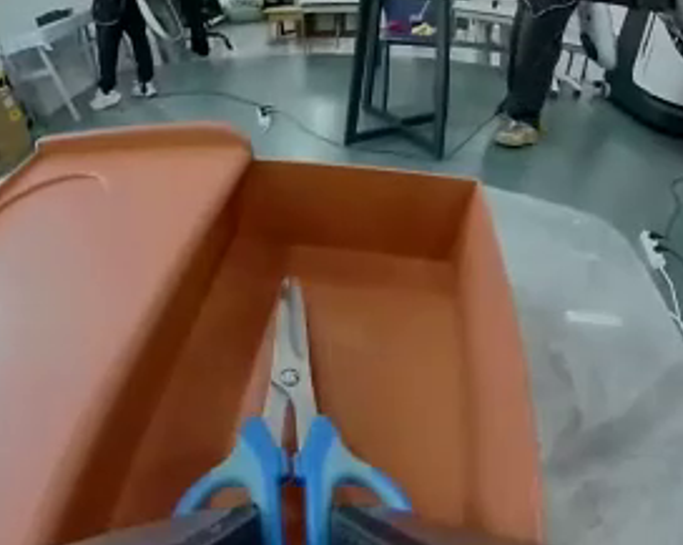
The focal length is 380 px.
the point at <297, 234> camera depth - 0.216m.
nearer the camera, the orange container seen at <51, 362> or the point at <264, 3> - The orange container seen at <51, 362>.
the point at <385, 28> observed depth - 1.938m.
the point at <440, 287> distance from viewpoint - 0.206m.
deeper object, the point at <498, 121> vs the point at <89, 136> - The point at <498, 121>.
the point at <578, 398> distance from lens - 0.162m.
